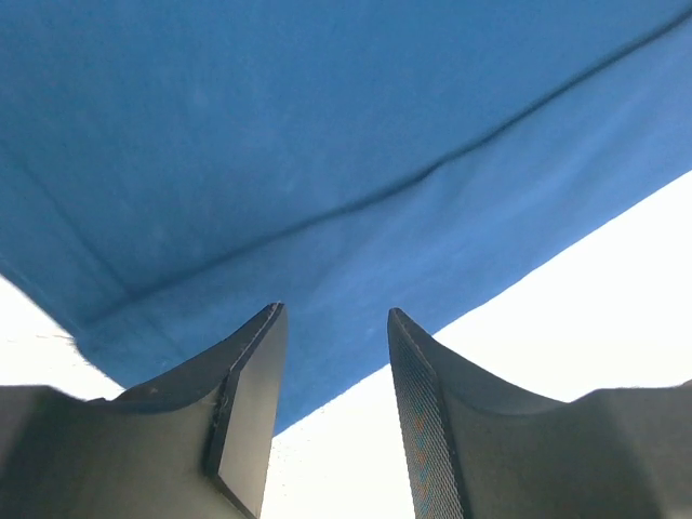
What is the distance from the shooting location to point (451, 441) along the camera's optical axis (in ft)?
0.20

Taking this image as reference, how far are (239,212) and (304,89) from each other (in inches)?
1.98

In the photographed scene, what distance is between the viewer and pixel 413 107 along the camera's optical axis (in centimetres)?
16.5

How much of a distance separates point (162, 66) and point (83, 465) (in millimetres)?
124

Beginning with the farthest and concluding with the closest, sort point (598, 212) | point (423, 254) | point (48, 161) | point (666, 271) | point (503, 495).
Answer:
point (666, 271)
point (598, 212)
point (423, 254)
point (48, 161)
point (503, 495)

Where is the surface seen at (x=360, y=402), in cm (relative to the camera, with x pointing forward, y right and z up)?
(23.5, 1.3, -7.7)

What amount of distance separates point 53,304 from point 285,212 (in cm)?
9.0

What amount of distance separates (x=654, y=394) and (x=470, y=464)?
1.10 inches

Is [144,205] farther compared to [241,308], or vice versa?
[241,308]

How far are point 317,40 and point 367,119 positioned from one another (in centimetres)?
3.3

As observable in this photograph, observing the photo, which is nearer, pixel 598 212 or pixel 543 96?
pixel 543 96

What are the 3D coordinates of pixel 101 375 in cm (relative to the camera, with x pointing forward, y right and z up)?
(17.1, -9.6, -4.6)

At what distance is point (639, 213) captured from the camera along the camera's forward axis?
25.0 cm

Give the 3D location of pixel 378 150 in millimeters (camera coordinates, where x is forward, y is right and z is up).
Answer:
(169, 17, 45)

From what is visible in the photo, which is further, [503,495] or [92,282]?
[92,282]

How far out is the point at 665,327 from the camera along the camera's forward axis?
328 mm

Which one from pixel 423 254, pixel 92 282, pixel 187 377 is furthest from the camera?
pixel 423 254

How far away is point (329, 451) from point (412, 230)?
140 mm

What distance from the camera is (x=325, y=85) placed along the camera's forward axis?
0.15 m

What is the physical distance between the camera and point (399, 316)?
0.424 ft

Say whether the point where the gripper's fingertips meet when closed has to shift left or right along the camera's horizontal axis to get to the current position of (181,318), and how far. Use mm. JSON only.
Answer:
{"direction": "left", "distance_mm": 62}

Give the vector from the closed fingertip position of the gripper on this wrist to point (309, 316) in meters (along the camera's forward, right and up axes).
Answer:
(0.044, -0.011, -0.006)

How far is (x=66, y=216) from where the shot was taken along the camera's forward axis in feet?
0.45

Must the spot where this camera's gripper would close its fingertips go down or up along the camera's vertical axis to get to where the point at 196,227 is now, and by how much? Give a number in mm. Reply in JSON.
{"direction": "up", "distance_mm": 31}

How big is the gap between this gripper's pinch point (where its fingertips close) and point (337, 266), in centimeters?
4.1

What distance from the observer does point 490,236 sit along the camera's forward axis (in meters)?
0.21

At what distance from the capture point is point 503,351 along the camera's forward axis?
0.26 meters
